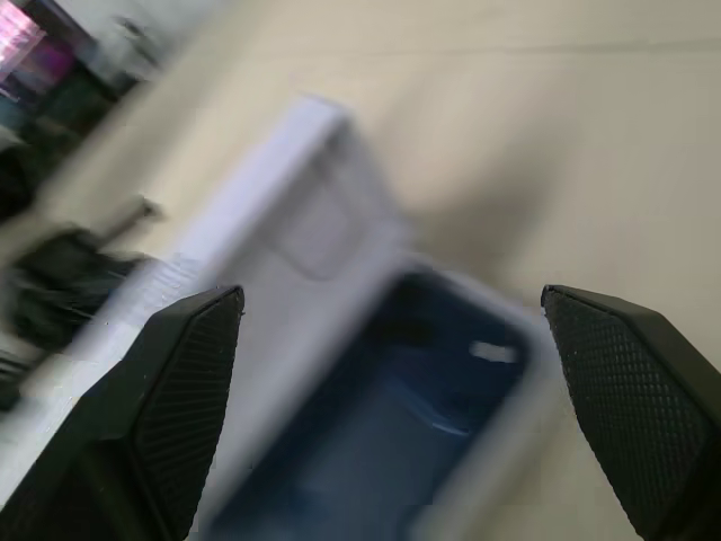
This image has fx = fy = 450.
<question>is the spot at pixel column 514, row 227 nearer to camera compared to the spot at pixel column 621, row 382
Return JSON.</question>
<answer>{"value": false}</answer>
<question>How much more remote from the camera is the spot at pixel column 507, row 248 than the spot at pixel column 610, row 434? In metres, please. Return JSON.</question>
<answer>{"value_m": 0.117}</answer>
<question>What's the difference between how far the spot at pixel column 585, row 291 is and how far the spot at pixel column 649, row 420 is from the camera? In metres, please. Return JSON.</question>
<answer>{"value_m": 0.026}</answer>
